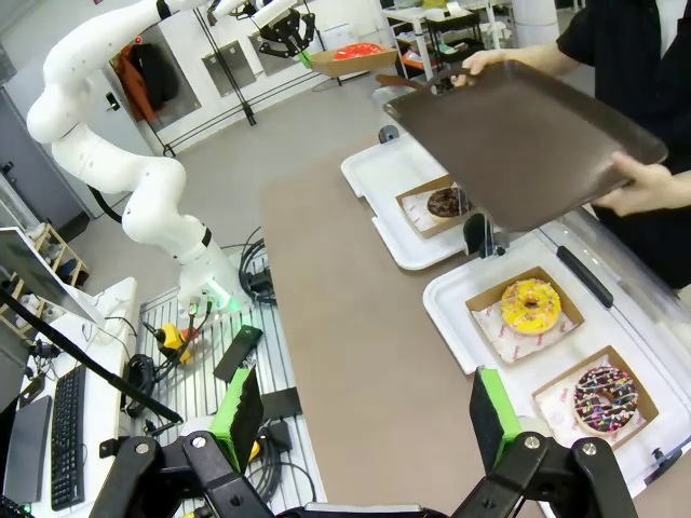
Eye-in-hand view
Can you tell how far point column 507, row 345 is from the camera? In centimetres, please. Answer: 53.9 cm
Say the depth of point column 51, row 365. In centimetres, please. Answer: 103.6 cm
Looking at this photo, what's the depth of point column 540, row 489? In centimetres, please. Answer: 8.3 cm
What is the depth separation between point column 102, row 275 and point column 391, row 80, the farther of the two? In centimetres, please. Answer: 52.7 cm
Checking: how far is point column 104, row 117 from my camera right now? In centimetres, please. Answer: 332.3 cm
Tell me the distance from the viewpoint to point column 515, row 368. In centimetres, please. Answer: 51.5 cm
